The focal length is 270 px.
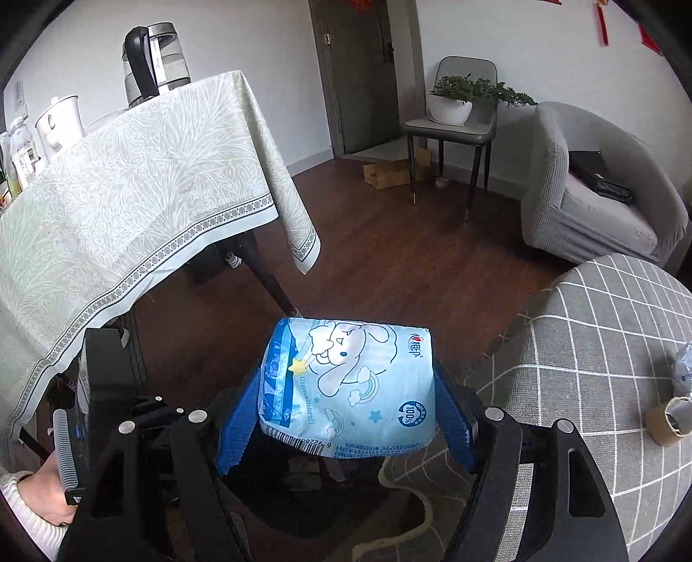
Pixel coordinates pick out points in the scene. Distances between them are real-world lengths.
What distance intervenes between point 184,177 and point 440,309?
777mm

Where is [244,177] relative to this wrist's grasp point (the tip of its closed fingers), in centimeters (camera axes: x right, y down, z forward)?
(-16.9, -22.6, 25.9)

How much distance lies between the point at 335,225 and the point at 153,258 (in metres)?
0.981

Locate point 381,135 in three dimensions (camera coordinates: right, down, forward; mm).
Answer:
(353, -1528, 2277)

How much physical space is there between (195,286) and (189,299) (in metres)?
0.081

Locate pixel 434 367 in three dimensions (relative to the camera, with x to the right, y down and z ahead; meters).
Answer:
(0.038, 0.032, 0.105)

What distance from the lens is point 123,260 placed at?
30.4 cm

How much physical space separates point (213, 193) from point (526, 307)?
478 mm

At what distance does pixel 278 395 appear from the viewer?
0.102 m

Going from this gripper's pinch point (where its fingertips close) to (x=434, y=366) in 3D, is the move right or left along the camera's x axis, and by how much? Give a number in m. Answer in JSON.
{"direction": "right", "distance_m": 0.037}

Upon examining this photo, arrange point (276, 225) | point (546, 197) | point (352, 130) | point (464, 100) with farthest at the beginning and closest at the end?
1. point (352, 130)
2. point (276, 225)
3. point (464, 100)
4. point (546, 197)

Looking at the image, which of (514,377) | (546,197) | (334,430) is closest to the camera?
(334,430)

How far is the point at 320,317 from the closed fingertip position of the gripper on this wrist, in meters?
0.738

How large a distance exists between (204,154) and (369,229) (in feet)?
3.033

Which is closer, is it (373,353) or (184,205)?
(373,353)

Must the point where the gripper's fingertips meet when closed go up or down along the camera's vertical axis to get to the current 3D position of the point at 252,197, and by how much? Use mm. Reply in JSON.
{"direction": "up", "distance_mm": 195}

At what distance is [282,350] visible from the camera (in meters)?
0.114

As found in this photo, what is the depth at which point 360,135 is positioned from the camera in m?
2.120

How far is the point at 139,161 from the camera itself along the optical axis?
266 mm

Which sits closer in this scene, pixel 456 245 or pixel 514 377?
pixel 514 377

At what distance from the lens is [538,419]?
101mm

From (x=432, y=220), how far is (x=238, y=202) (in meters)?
1.007

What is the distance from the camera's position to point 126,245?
301 millimetres

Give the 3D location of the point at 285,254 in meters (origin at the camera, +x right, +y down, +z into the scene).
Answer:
(-0.264, -0.161, 1.141)

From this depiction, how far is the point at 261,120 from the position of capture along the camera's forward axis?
367 mm

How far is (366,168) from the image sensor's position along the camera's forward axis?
1578mm

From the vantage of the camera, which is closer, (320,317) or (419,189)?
(320,317)
